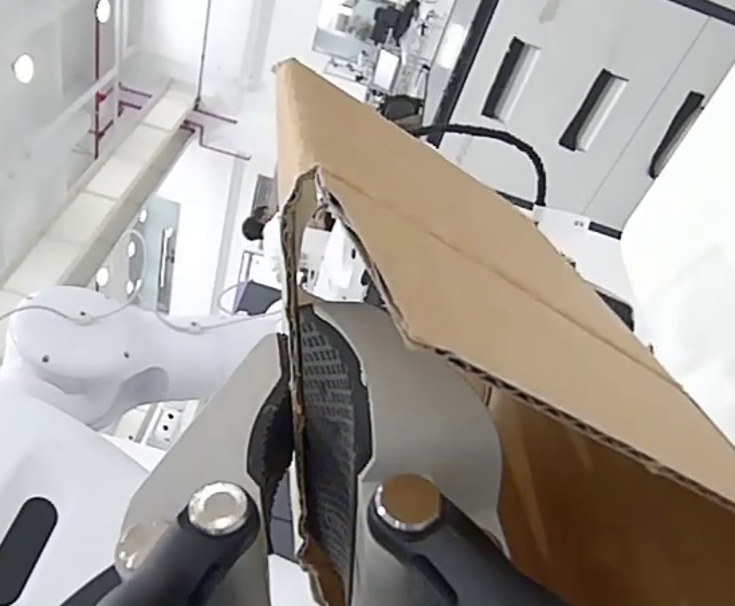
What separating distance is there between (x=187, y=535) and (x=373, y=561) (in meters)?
0.024

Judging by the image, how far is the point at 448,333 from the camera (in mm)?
95

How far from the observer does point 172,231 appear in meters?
6.748

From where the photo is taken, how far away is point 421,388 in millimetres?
102

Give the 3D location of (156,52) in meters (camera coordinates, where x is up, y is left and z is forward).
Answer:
(2.628, 2.305, 7.003)

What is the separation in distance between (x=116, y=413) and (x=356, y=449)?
0.555 metres

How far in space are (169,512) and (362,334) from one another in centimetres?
4.2

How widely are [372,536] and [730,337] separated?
0.511 m

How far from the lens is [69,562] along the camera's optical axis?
37.0cm

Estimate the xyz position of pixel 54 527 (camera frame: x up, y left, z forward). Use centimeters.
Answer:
(-14.0, 19.6, 38.0)

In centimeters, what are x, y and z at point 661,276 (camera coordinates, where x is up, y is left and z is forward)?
(2.2, -28.1, 62.9)

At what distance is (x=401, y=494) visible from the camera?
0.276 feet

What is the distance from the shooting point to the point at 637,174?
96.1 cm

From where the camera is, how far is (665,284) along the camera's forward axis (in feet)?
2.021

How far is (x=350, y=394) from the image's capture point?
104 mm

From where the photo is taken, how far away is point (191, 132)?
7.077 metres
